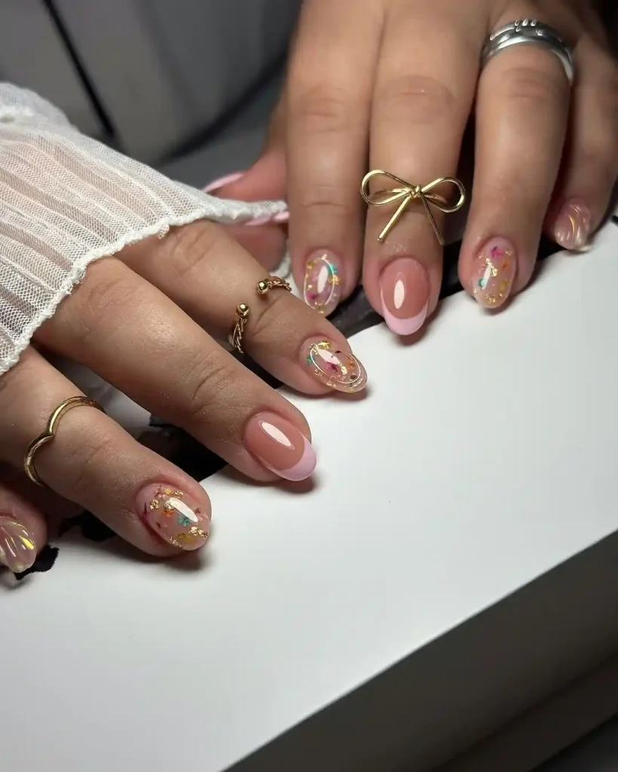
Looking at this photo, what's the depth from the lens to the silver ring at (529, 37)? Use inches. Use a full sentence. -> Along the camera's viewing axis, the silver ring at (529, 37) is 8.8 in out.
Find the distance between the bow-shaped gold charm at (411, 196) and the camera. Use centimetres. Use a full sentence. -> The bow-shaped gold charm at (411, 196) lies at roughly 20.7 cm from the camera.
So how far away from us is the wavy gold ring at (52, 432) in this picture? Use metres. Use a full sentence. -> From where the picture was taken, the wavy gold ring at (52, 432) is about 0.191 m away.
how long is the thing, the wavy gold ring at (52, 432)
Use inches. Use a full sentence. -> The longest side of the wavy gold ring at (52, 432) is approximately 0.7 in.
